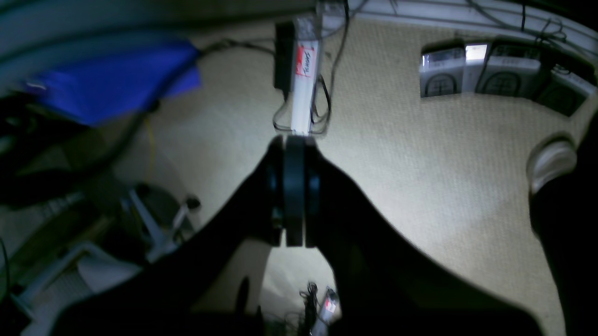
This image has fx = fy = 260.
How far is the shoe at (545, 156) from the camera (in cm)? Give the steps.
Actual size ≈ 8.8 cm
Edge pixels: (538, 145), (558, 177)
Size in the image = √((558 - 538)² + (177 - 145)²) = 38 px
Depth = focal length · actual size / size in the image = 260 · 8.8 / 38 = 60.2 cm
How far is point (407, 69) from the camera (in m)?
0.678
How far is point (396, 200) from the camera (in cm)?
89.1
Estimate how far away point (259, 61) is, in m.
0.862
